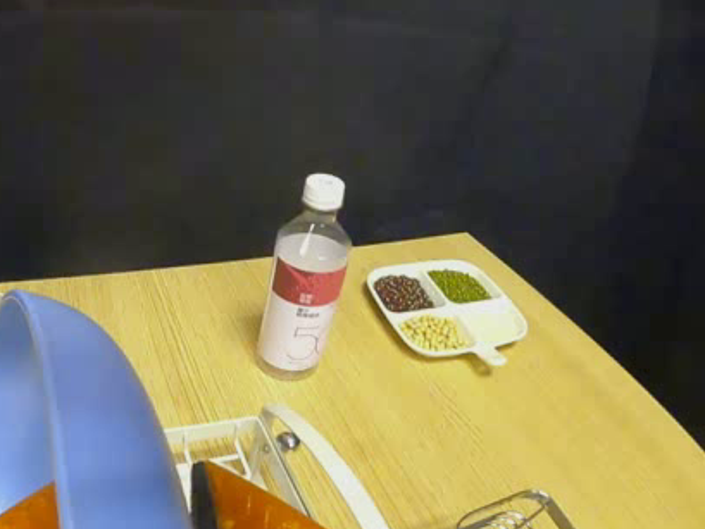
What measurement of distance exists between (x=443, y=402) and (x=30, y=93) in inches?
21.20

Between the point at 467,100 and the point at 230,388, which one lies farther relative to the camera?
the point at 467,100

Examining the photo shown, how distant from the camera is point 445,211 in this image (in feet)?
2.788

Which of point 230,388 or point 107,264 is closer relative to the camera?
point 230,388

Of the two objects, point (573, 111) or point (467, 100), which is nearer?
point (467, 100)

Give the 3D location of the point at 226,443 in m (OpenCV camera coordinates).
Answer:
(-0.086, 0.155, 0.399)

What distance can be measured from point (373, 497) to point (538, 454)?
0.538 feet

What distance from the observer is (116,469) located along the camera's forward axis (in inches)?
3.59

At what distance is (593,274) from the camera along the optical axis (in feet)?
3.357

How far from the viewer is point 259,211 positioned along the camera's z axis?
0.704 m

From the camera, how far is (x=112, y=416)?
102 mm

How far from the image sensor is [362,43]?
629mm

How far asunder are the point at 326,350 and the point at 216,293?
0.140 metres

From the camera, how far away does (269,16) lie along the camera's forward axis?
559mm

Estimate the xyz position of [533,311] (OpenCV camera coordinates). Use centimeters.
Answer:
(22.2, 6.3, 65.6)

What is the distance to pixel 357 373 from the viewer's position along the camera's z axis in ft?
1.689

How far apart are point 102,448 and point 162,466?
13mm
